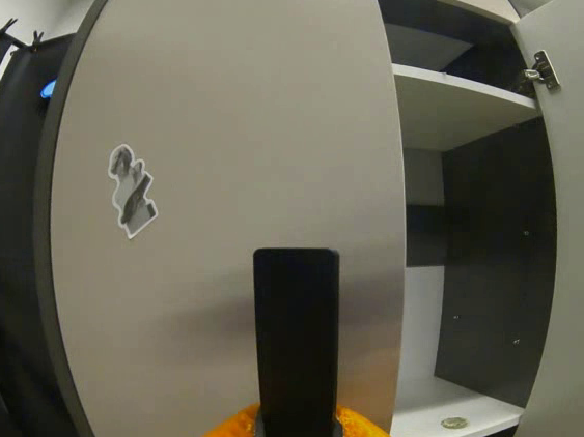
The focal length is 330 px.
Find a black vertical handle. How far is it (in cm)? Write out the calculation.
Position in the image: (297, 273)
Edges: (259, 377), (336, 377)
Size in pixels = 336 - 259 = 77 px
True size ≈ 2.8 cm
Depth = focal length × true size / size in pixels = 330 × 2.8 / 77 = 12.0 cm
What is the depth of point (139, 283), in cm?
18.2
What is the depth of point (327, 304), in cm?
11.1
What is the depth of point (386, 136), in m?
0.201
